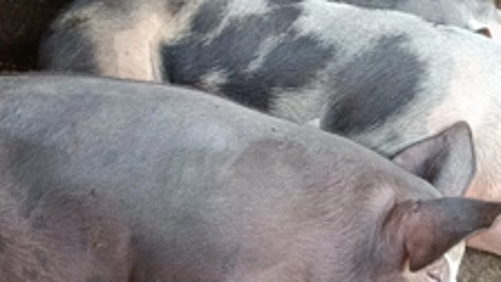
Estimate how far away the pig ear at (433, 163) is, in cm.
100.5
